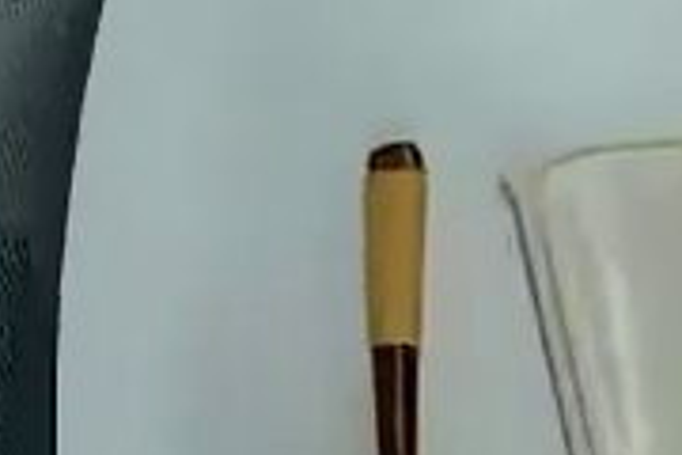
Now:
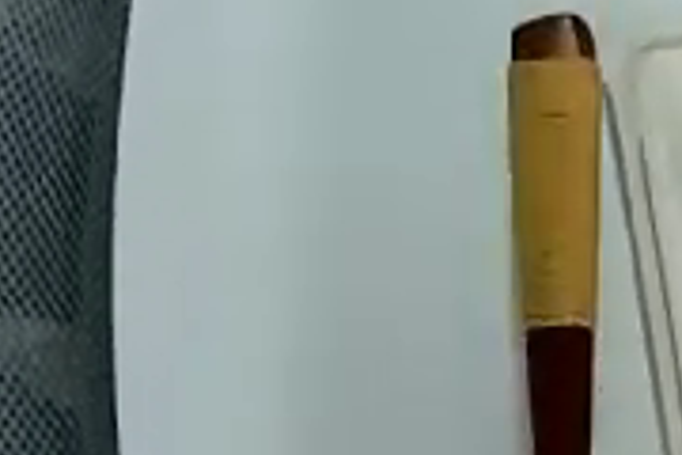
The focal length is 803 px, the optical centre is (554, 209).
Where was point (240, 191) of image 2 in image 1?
[178, 292]
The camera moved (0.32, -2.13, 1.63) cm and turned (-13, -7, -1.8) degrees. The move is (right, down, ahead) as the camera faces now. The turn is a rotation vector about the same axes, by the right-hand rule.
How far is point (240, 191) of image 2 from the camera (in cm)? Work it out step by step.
Same point in image 1: (178, 292)
Lens distortion: too large to triangulate
Depth: about 18.4 cm
